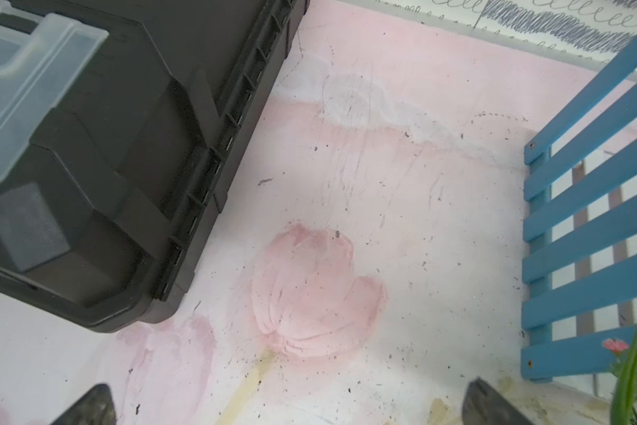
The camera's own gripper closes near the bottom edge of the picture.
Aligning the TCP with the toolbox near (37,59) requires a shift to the left.
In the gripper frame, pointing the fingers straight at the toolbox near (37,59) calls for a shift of 4.3 in to the left and 2.8 in up.
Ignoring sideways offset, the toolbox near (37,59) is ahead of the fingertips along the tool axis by 4.0 in.
